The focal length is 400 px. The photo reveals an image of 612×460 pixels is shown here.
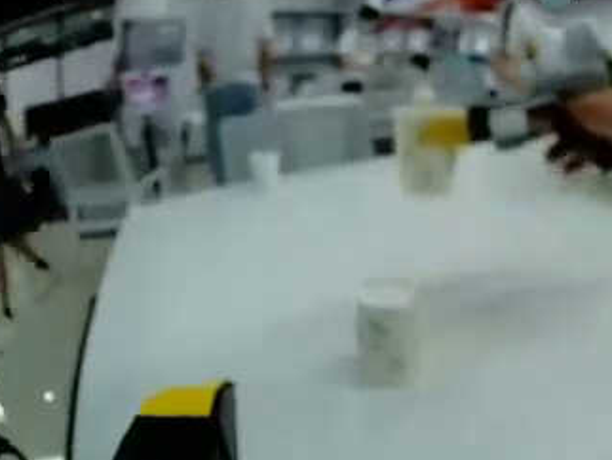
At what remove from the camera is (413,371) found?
0.36m

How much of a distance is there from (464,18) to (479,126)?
6005 millimetres

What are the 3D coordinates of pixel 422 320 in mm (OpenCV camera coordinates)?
(130, 104, 442)

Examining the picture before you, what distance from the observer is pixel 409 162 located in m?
0.38

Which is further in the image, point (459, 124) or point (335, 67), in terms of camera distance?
point (335, 67)

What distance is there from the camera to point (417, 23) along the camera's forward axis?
4.98 meters

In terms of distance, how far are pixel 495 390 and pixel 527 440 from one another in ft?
0.21

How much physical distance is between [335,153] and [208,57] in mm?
1478

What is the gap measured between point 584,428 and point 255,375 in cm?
31.4

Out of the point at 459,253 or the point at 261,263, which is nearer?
the point at 459,253

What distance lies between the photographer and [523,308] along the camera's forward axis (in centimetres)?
41.8

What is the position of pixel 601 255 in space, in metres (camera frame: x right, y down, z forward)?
(0.434, 0.044, 0.485)

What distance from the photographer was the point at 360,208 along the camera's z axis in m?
0.81

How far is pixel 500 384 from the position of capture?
0.32 m

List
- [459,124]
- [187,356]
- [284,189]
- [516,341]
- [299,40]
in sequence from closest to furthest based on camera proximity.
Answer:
[459,124]
[516,341]
[187,356]
[284,189]
[299,40]

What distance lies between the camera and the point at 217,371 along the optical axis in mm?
413

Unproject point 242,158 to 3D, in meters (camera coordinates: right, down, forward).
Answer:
(-0.183, -0.189, 1.103)

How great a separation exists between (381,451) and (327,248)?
15.60 inches

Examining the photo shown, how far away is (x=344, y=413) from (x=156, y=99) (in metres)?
2.90

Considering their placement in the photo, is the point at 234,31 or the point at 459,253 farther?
the point at 234,31

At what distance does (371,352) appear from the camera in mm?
353

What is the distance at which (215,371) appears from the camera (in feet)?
1.36

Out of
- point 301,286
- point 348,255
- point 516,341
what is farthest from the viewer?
point 348,255
